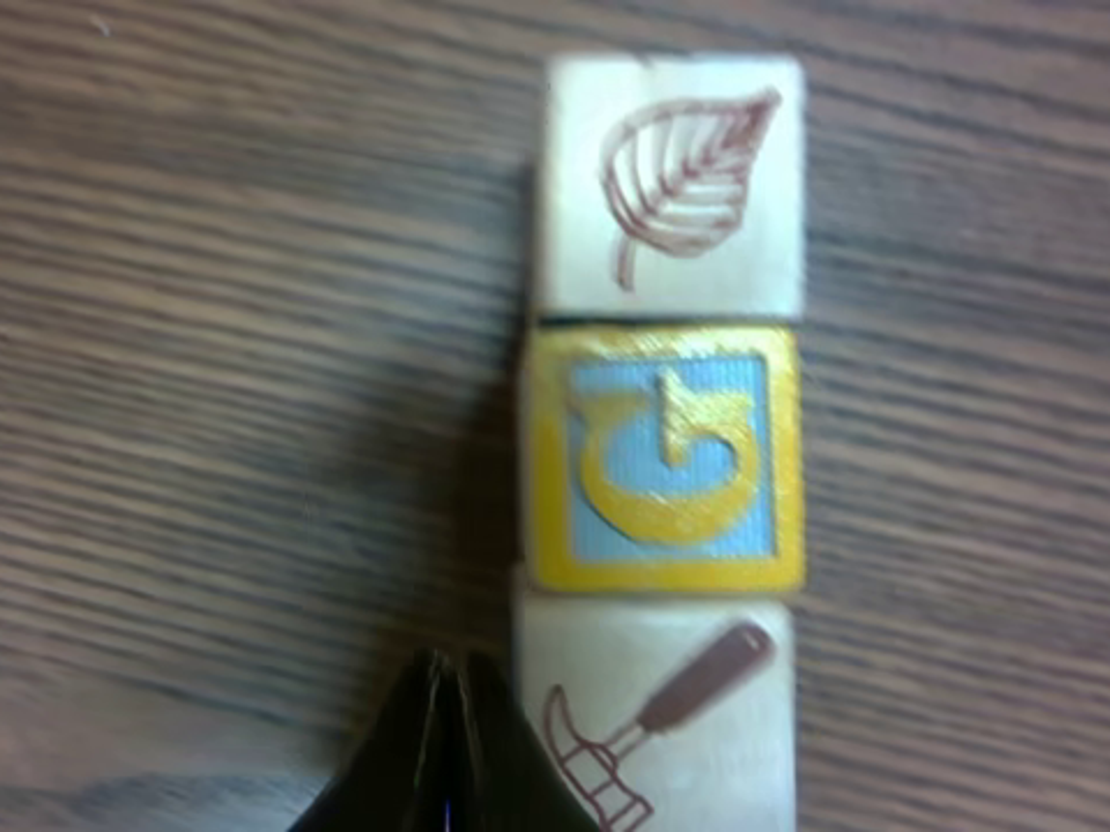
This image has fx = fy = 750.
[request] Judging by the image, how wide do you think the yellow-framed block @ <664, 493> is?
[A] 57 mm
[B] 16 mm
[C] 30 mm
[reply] C
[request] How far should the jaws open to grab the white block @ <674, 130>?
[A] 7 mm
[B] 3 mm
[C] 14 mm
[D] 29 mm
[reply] D
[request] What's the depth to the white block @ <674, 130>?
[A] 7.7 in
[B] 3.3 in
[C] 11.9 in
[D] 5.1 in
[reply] B
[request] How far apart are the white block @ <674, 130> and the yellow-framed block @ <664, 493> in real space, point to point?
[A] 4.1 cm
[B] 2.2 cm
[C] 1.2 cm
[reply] A
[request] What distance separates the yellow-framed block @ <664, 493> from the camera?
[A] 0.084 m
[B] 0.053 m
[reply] A
